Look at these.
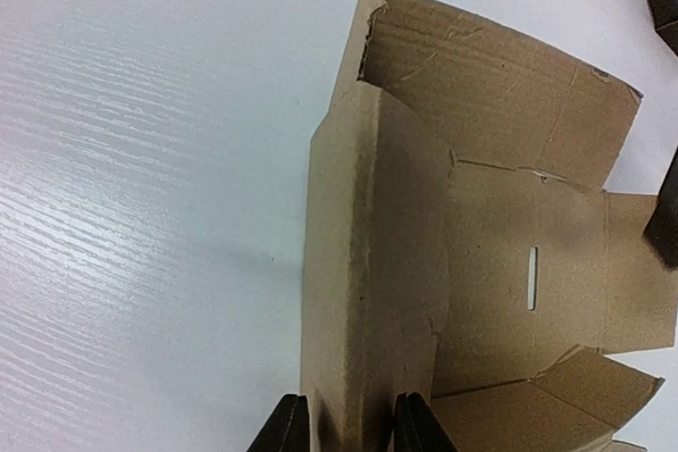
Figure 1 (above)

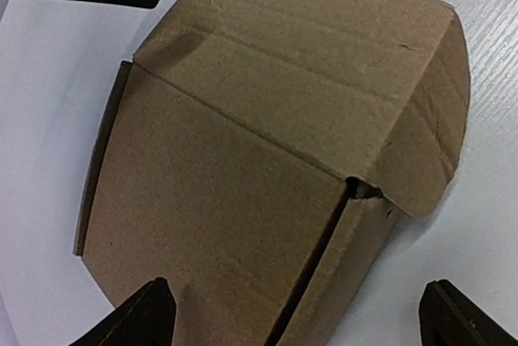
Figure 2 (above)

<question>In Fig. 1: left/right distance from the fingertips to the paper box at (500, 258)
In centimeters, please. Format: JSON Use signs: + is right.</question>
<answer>{"right_cm": 6.5}</answer>
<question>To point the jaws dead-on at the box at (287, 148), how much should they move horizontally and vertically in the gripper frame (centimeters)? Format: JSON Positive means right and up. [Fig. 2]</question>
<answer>{"right_cm": -0.2, "up_cm": 4.2}</answer>
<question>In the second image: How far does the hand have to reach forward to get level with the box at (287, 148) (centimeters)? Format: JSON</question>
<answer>{"value_cm": 1.9}</answer>
